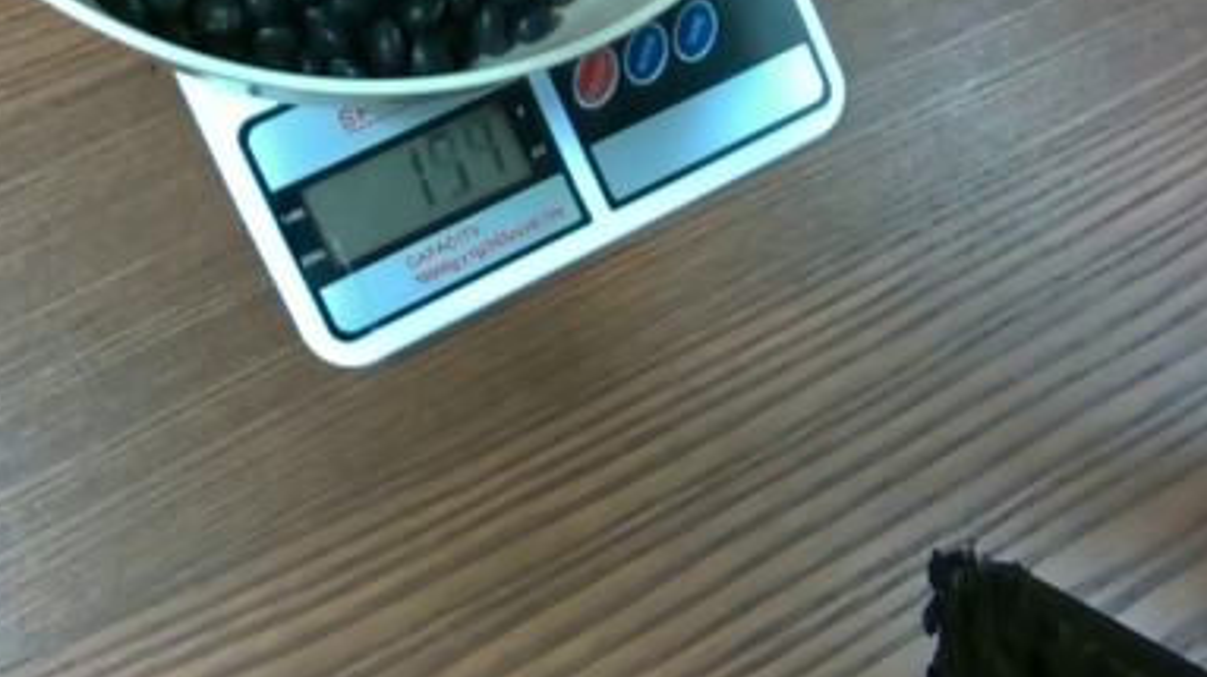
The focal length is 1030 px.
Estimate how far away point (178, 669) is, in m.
0.236
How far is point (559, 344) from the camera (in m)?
0.260
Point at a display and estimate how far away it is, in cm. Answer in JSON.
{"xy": [455, 165], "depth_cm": 24.2}
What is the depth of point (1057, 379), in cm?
28.4
